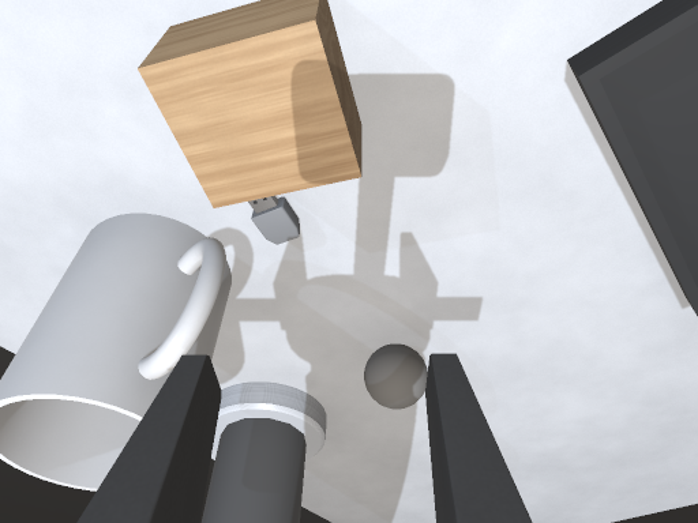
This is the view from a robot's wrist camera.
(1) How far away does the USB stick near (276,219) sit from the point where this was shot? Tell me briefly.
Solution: About 25.9 cm from the camera.
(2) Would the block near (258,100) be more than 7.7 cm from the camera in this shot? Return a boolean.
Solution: true
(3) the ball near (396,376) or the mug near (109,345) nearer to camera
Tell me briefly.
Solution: Should be the mug.
